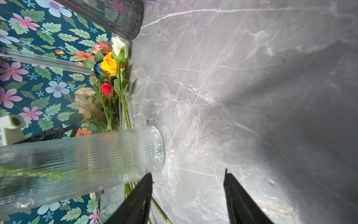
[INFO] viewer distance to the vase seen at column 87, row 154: 167 mm
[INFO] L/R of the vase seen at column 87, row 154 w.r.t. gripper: left
